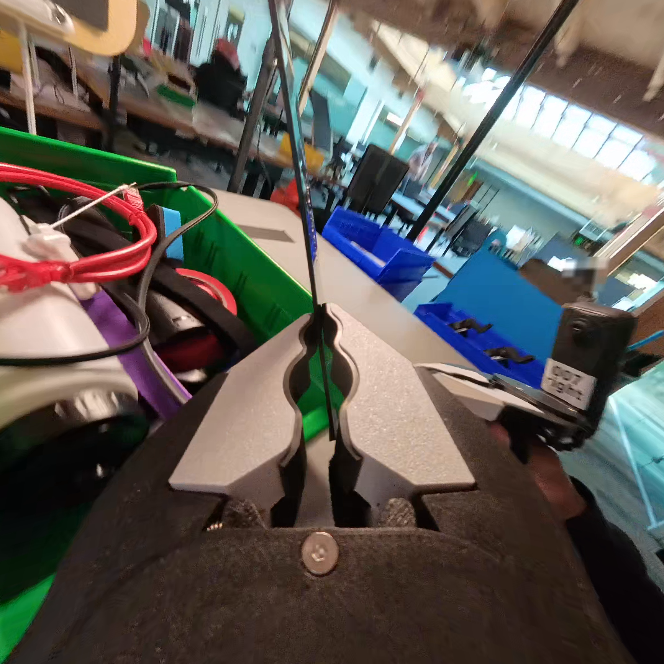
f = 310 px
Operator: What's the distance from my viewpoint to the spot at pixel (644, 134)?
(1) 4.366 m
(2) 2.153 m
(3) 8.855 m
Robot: 1
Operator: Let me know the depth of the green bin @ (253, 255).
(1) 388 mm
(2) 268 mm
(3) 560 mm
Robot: 2
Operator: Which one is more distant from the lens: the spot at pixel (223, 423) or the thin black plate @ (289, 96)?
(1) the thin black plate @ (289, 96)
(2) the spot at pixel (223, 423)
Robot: 1
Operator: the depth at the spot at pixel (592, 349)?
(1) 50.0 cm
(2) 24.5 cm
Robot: 2
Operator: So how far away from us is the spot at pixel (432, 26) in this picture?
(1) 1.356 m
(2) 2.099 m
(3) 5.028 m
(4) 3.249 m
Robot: 3
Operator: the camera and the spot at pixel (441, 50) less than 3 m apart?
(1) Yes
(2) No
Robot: 2
